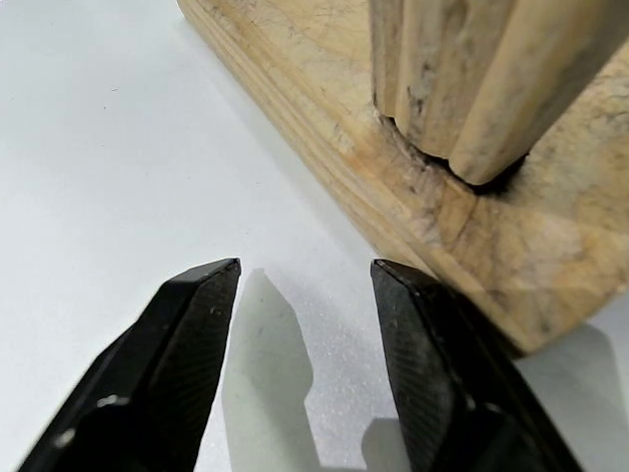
[request] How far does the camera sit from the point at 322,310? Round it.
[reply] 11 centimetres
[request] Could you tell me how far apart the point at 438,96 and the point at 410,318 really are? Round it.
[reply] 5 centimetres
[request] Is the point at 565,222 more remote from the camera than the point at 77,330?
[reply] no
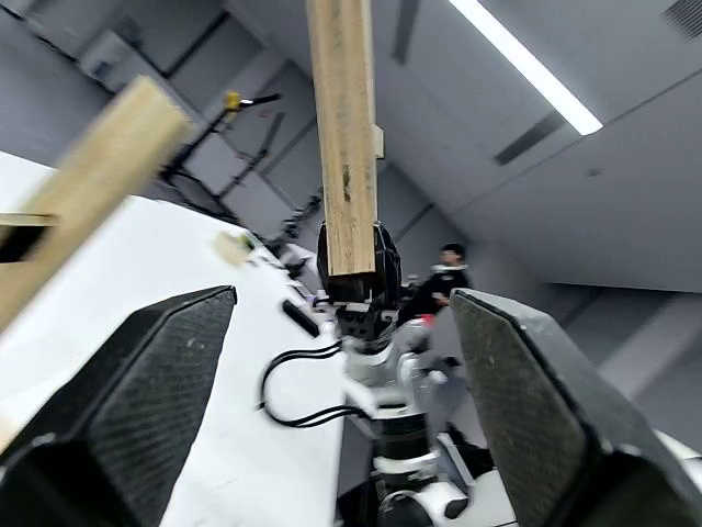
[request] How far does the camera sit from the point at 241,508? Round it.
[reply] 32 centimetres
[request] Could you tell me how far apart the point at 415,486 and the point at 241,508 really are? Round it.
[reply] 18 centimetres
[request] Is the point at 143,324 more remote from the camera than the point at 415,486?
[reply] no
